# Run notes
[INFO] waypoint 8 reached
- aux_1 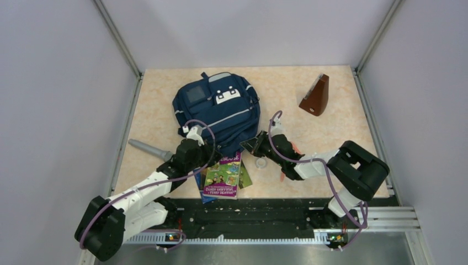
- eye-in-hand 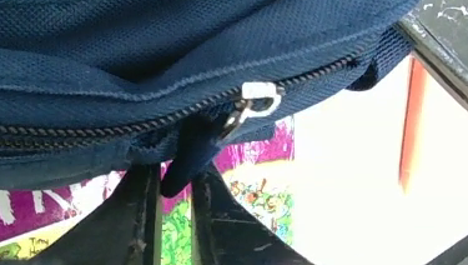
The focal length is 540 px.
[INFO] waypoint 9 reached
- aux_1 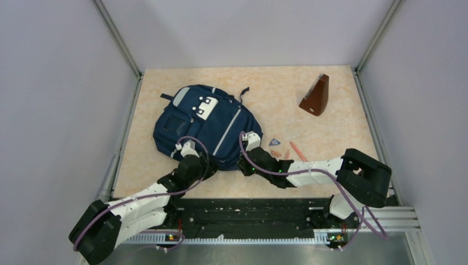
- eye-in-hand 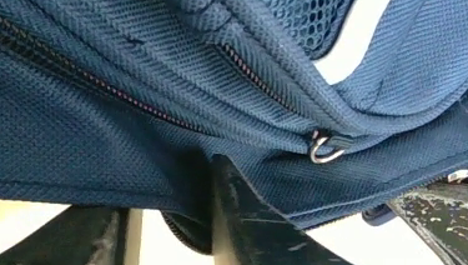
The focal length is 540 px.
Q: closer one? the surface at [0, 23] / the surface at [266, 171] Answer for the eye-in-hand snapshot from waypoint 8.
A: The surface at [0, 23].
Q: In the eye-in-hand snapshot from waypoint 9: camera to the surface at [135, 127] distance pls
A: 10.9 cm.
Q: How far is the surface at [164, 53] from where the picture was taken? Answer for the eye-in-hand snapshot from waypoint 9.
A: 9.6 cm.
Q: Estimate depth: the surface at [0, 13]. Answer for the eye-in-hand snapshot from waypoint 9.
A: 8.1 cm.
